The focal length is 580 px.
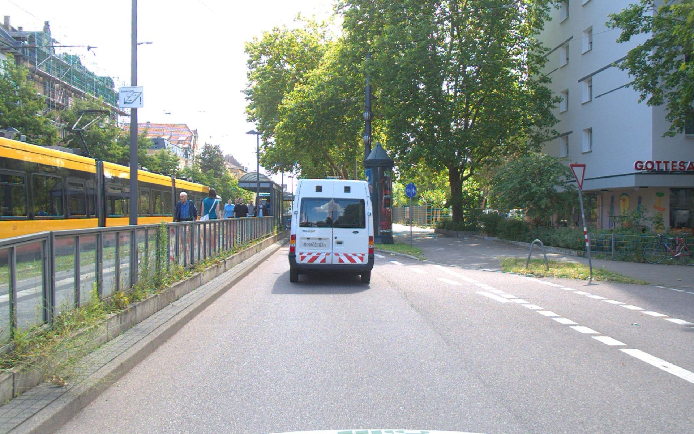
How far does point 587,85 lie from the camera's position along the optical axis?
34.5 metres

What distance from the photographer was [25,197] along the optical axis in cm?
1670

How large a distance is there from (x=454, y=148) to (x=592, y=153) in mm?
7779

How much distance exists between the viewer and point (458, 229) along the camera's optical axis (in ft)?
120

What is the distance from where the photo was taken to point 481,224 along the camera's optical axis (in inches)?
1471

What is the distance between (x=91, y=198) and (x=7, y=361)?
18.3 m

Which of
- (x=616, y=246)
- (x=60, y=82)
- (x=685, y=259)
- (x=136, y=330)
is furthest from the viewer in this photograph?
(x=60, y=82)

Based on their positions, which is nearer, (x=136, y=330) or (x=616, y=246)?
(x=136, y=330)

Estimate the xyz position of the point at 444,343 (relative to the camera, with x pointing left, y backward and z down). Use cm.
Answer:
(-116, -734, 156)

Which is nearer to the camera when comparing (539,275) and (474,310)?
(474,310)

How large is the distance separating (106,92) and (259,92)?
34.0 m

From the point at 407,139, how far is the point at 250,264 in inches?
748

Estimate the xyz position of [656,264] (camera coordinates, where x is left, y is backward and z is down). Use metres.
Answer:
(-9.73, -18.65, 1.54)

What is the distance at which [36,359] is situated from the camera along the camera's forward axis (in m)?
4.44

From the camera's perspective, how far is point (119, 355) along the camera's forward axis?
5764 millimetres

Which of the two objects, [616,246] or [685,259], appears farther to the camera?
[616,246]

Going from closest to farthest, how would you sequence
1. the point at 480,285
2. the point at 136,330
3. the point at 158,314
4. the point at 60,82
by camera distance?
the point at 136,330 < the point at 158,314 < the point at 480,285 < the point at 60,82

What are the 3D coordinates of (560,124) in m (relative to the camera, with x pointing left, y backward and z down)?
(-13.41, -37.64, -5.45)

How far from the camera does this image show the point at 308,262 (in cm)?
1253

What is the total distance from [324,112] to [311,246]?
29922mm

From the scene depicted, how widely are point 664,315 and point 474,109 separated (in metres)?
30.0

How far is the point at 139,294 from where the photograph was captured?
7.56 m

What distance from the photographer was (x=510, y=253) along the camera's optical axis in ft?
77.1
